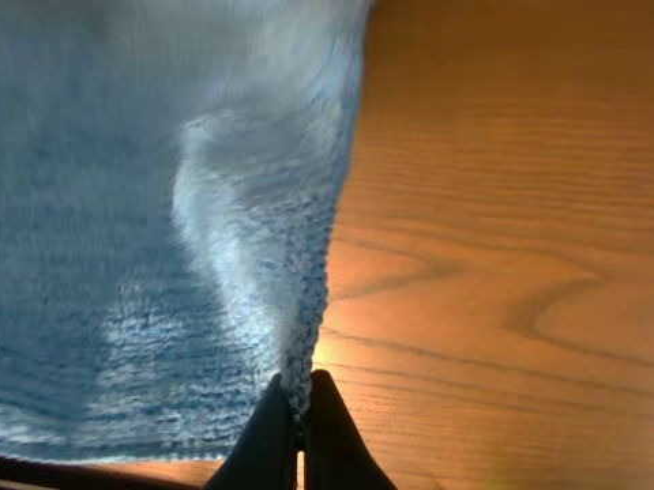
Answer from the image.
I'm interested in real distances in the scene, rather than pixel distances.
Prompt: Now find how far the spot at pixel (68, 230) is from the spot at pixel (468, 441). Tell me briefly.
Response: Estimated: 29.6 cm.

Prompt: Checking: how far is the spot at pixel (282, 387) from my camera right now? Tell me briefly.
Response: I'd say 8.5 cm.

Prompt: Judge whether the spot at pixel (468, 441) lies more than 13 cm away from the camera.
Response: Yes

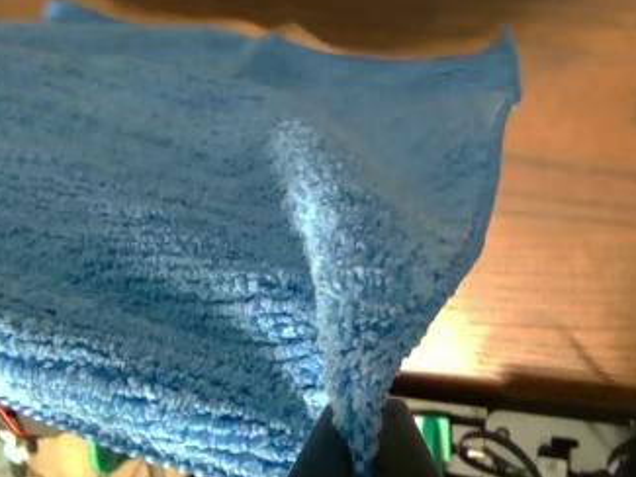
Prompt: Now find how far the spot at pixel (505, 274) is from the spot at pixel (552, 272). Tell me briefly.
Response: Estimated: 2.7 cm.

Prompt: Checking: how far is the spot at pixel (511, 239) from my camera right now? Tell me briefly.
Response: I'd say 36.6 cm.

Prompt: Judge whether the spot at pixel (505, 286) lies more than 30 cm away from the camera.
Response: Yes

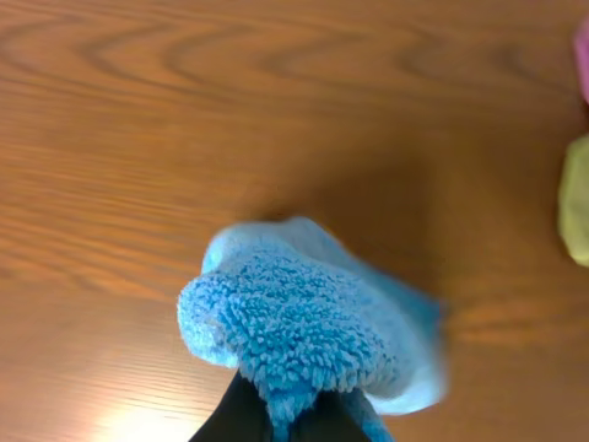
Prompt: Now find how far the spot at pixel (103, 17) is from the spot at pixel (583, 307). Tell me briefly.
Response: Estimated: 54.6 cm.

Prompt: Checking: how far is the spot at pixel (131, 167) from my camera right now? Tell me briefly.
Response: I'd say 38.8 cm.

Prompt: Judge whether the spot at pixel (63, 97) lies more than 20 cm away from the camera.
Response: Yes

